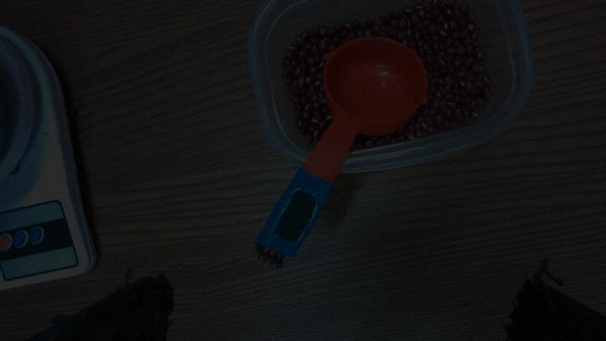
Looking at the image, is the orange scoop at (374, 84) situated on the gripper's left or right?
Right
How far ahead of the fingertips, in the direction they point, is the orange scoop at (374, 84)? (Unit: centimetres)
Roughly 17.4 cm
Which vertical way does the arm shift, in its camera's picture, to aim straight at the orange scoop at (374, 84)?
Up
